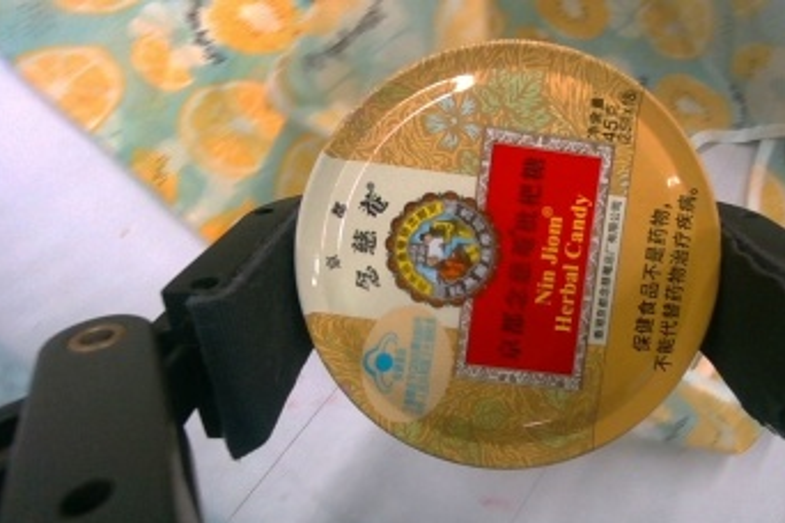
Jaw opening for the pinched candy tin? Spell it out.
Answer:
seven centimetres
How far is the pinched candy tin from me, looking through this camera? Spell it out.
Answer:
eight centimetres
